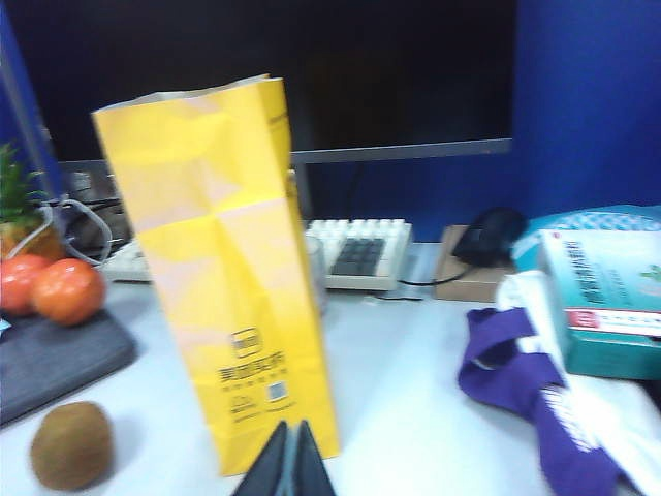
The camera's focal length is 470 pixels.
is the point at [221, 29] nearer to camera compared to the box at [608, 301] nope
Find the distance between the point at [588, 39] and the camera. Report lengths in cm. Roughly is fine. approx. 54 centimetres
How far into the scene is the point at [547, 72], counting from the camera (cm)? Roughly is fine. approx. 57 centimetres
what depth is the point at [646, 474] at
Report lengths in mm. approx. 273 millimetres
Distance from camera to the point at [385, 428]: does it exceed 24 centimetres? yep
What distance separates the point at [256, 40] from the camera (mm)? approx. 527 millimetres
